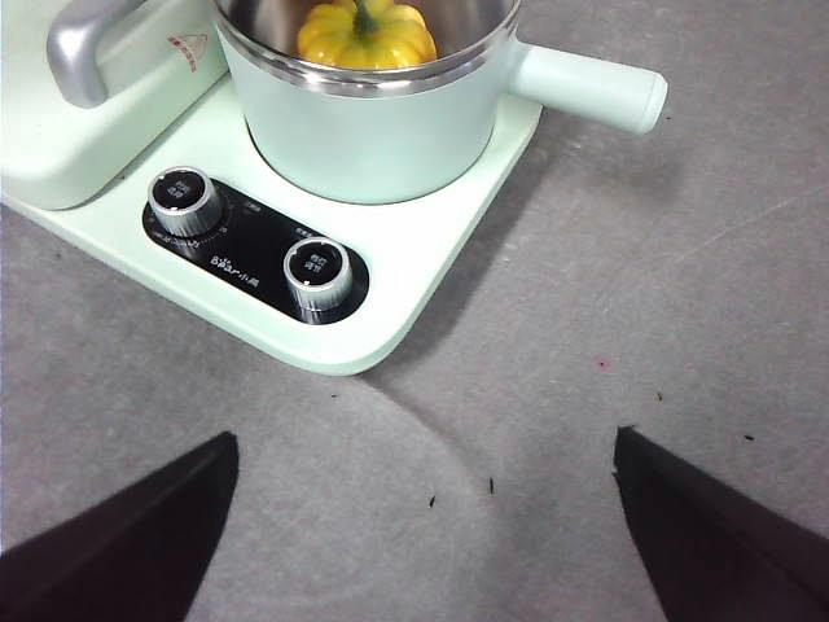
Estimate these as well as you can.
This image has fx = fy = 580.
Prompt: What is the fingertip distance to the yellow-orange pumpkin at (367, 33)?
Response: 272 mm away.

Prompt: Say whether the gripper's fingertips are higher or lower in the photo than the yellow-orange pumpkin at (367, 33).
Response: In the photo, the gripper's fingertips appear lower than the yellow-orange pumpkin at (367, 33).

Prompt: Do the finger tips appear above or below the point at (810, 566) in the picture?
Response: The finger tips appear above the point at (810, 566) in the picture.

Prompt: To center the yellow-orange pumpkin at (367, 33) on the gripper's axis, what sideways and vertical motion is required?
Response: It's 32 mm to the left and 97 mm up in the gripper's frame.

